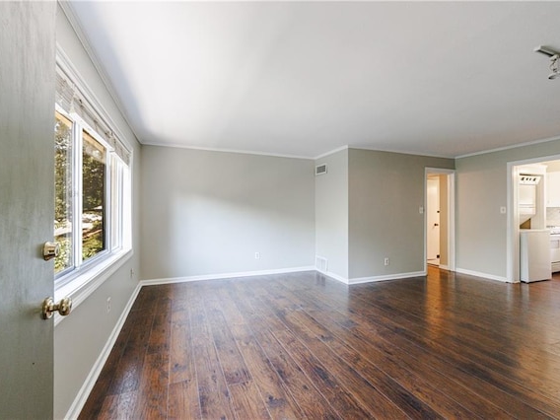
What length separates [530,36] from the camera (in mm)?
1733

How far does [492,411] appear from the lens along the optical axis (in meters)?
1.62

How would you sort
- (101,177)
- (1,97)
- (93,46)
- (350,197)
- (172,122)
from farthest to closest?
(350,197) → (172,122) → (101,177) → (93,46) → (1,97)

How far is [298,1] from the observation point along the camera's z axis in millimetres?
1403

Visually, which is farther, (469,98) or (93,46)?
(469,98)

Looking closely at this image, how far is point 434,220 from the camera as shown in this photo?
6.56 meters

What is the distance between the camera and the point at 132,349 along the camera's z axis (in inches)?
86.7

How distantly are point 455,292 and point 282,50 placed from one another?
411 cm

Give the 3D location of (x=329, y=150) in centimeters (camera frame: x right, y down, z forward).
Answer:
(89, -108, 473)

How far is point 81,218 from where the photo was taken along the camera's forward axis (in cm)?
187

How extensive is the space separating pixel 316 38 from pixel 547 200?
669 centimetres

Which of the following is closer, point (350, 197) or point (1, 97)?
point (1, 97)

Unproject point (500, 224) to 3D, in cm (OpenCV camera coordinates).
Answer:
(383, 25, 468)

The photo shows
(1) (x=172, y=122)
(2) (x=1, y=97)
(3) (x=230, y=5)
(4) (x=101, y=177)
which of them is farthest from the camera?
(1) (x=172, y=122)

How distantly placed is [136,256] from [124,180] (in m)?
1.15

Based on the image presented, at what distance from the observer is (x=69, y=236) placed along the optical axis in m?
1.70

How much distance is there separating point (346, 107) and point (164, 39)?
186 centimetres

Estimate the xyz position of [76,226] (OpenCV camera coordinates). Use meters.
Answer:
(-1.45, 0.12, 1.78)

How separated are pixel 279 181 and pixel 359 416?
13.0 feet

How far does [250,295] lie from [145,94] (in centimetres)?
280

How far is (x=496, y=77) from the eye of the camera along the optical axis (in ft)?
7.29

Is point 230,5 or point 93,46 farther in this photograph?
point 93,46

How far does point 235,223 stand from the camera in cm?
469
